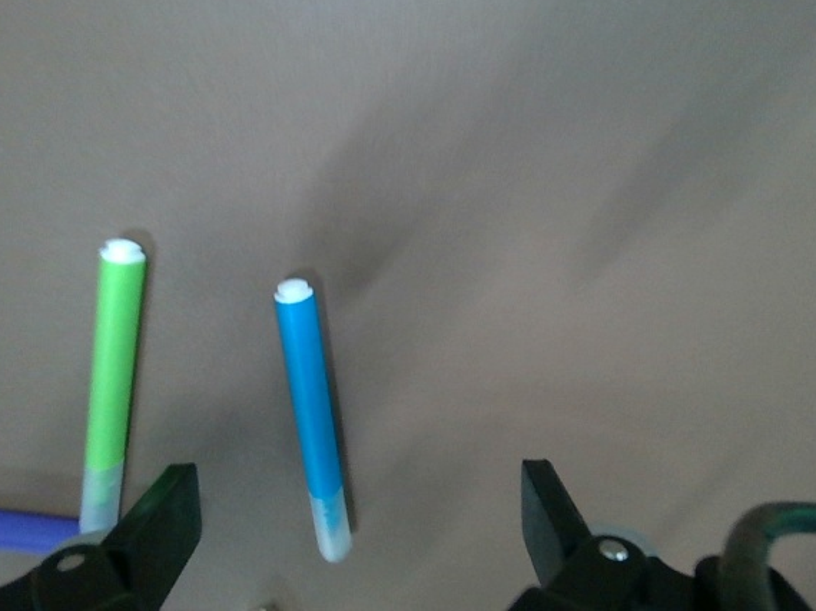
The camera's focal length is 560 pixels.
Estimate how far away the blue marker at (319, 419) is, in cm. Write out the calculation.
Real span ≈ 1.4 cm
Opposite edges: (296, 423), (333, 417)
Apparent span = √((333 − 296)² + (423 − 417)²) = 37 px
Depth = focal length × real span ÷ apparent span = 560 × 1.4 ÷ 37 = 21.2 cm
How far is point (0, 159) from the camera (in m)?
0.20
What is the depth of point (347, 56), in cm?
19.5
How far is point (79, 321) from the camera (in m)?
0.21
